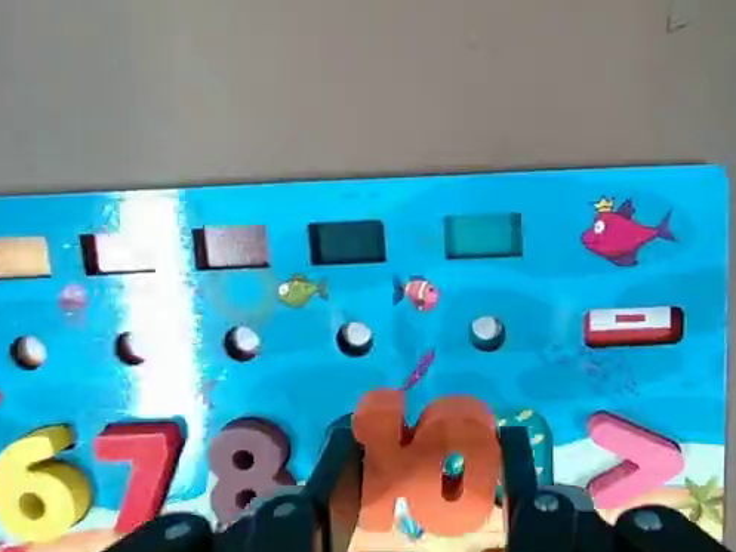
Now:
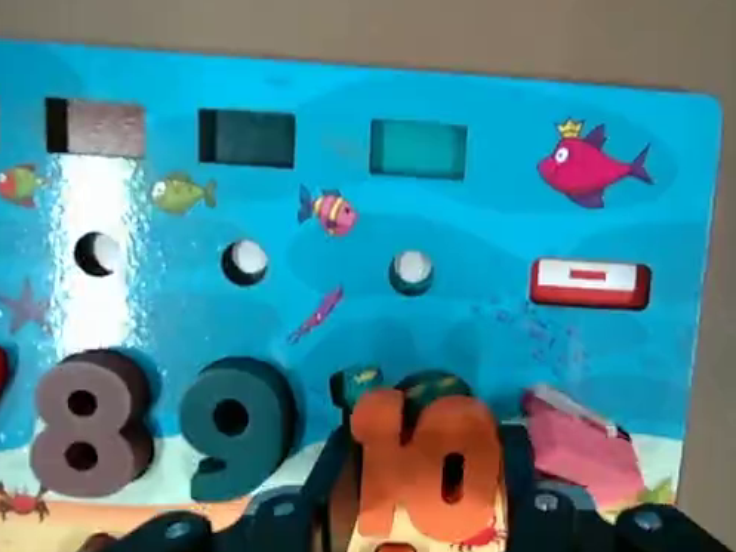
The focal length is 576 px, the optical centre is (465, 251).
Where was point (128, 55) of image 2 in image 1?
[249, 189]
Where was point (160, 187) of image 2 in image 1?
[284, 287]
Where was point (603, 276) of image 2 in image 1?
[643, 318]
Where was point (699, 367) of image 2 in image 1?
[732, 384]
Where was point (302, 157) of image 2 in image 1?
[392, 252]
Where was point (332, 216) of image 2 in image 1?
[420, 296]
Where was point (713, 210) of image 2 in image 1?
[730, 255]
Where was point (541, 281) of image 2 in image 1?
[592, 328]
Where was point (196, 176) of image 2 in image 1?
[310, 276]
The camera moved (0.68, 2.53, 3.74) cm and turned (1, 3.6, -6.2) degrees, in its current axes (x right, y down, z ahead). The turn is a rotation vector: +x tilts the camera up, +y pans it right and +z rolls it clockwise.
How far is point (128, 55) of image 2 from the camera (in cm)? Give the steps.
Same point in image 1: (249, 189)
Lens distortion: small
With the camera's turn undone = (249, 189) rotated by (-1, -3.6, 6.2) degrees = (215, 172)
Parallax in y = 172 − 55 = 117 px
Pixels from centre = 172 − 251 = -79 px
Depth = (focal length × move down − pixels from centre × move ahead) / parallax = (576 × 2.53 − (-79) × 3.74) / 117 = (1457.28 − (-295.46)) / 117 = 1752.74 / 117 = 15.0 cm
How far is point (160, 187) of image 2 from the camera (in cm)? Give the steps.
Same point in image 1: (284, 287)
Lens distortion: small
With the camera's turn undone = (284, 287) rotated by (-1, -3.6, 6.2) degrees = (240, 276)
Parallax in y = 276 − 187 = 89 px
Pixels from centre = 276 − 251 = 25 px
Depth = (focal length × move down − pixels from centre × move ahead) / parallax = (576 × 2.53 − 25 × 3.74) / 89 = (1457.28 − 93.5) / 89 = 1363.78 / 89 = 15.3 cm
